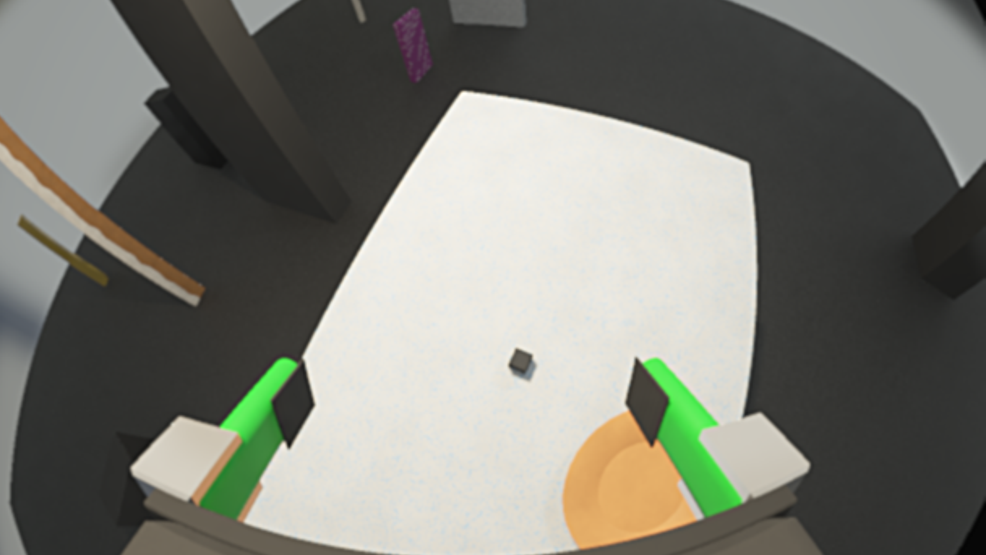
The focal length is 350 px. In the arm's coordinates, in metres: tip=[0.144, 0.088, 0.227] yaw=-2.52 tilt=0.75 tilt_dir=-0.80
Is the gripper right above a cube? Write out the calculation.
Cube: at (519, 361)
Where the gripper would land, going straight down: (505, 420)
Gap right in the picture ≈ 0.017 m
Gap up in the picture ≈ 0.059 m
Picture right, in the arm's axes = (cos(yaw), sin(yaw)) = (cos(-2.52), sin(-2.52)) = (-0.813, -0.582)
Picture up, in the arm's axes = (-sin(yaw), cos(yaw)) = (0.582, -0.813)
Move = gap right × picture right + gap up × picture up = 0.017 × (-0.813, -0.582) + 0.059 × (0.582, -0.813) = (0.021, -0.058) m
New position = tip + move = (0.144, 0.088) + (0.021, -0.058) = (0.165, 0.030) m
Distance to move = √(0.021² + (-0.058)²) = 0.062 m
Lined up (within 0.02 m)? 0.062 ≥ 0.02, so no
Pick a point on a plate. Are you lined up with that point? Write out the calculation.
Plate: at (621, 487)
Where the gripper would land, going straight down: (505, 420)
Gap right in the picture ≈ 0.117 m
Gap up in the picture ≈ -0.081 m
Picture right, in the arm's axes = (cos(yaw), sin(yaw)) = (cos(-2.52), sin(-2.52)) = (-0.813, -0.582)
Picture up, in the arm's axes = (-sin(yaw), cos(yaw)) = (0.582, -0.813)
Move = gap right × picture right + gap up × picture up = 0.117 × (-0.813, -0.582) + (-0.081) × (0.582, -0.813) = (-0.142, -0.002) m
New position = tip + move = (0.144, 0.088) + (-0.142, -0.002) = (0.002, 0.086) m
Distance to move = √((-0.142)² + (-0.002)²) = 0.142 m
Lined up (within 0.02 m)? 0.142 ≥ 0.02, so no
